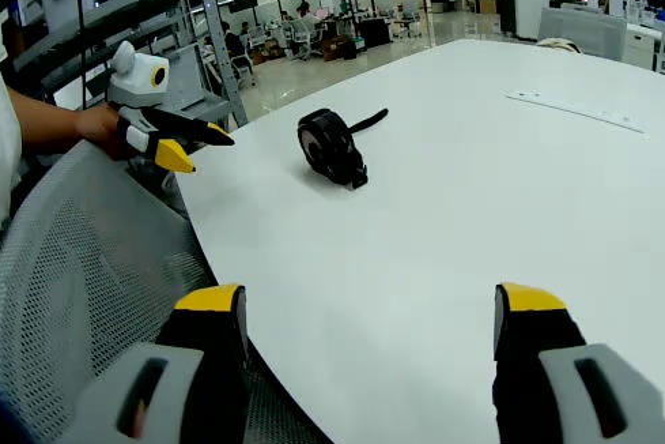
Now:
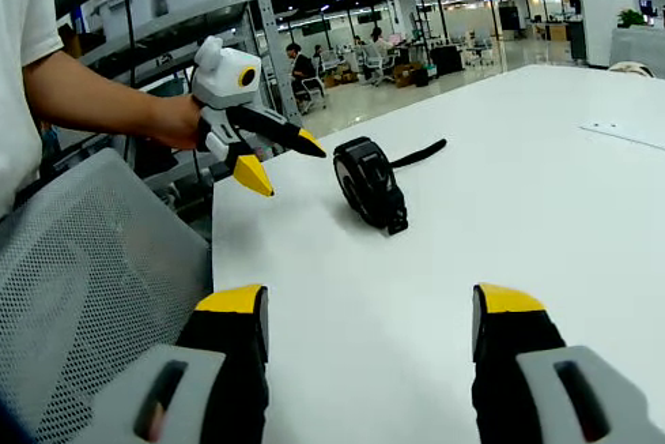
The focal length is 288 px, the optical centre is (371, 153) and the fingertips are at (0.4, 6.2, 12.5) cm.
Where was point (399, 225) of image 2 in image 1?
[361, 179]
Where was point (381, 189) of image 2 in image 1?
[344, 152]
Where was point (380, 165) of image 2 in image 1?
[342, 131]
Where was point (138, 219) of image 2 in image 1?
[121, 205]
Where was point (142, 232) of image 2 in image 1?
[128, 216]
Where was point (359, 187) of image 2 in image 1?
[326, 150]
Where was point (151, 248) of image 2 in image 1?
[144, 227]
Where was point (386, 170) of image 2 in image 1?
[347, 135]
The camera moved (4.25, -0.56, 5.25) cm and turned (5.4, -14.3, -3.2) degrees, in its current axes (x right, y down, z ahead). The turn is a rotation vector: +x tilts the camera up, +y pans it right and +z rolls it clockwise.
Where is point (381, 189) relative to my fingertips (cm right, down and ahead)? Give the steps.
Same point in image 1: (344, 152)
Lens distortion: small
With the camera's turn undone = (344, 152) rotated by (-5.4, 14.3, 3.2) degrees = (416, 180)
Shift in x = 416 - 381 = 35 px
Pixels from centre = 416 - 371 = 45 px
Depth = (focal length · move right - pixels from centre · move ahead) / shift = (288 · 4.25 - 45 · 5.25) / 35 = (1224 - 236.25) / 35 = 987.75 / 35 = 28.2 cm
Right of the camera = (x - centre x) · depth / focal length = (381 - 371) · 28.2 / 288 = 1.0 cm
Down from the camera = (y - centre y) · depth / focal length = (189 - 153) · 28.2 / 288 = 3.5 cm
From the fingertips = (right, down, depth) - fingertips = (1.0, 3.5, 28.2) - (0.4, 6.2, 12.5) = (0.6, -2.7, 15.7) cm
Would closing now pinch that exact spot? no
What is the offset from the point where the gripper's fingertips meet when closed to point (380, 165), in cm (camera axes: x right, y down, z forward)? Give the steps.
Same point in image 1: (342, 131)
Lens distortion: small
With the camera's turn undone = (342, 131) rotated by (-5.4, 14.3, 3.2) degrees = (415, 159)
Shift in x = 415 - 380 = 35 px
Pixels from centre = 415 - 371 = 44 px
Depth = (focal length · move right - pixels from centre · move ahead) / shift = (288 · 4.25 - 44 · 5.25) / 35 = (1224 - 231) / 35 = 993 / 35 = 28.4 cm
Right of the camera = (x - centre x) · depth / focal length = (380 - 371) · 28.4 / 288 = 0.9 cm
Down from the camera = (y - centre y) · depth / focal length = (165 - 153) · 28.4 / 288 = 1.2 cm
From the fingertips = (right, down, depth) - fingertips = (0.9, 1.2, 28.4) - (0.4, 6.2, 12.5) = (0.5, -5.0, 15.9) cm
Would closing now pinch that exact spot? no
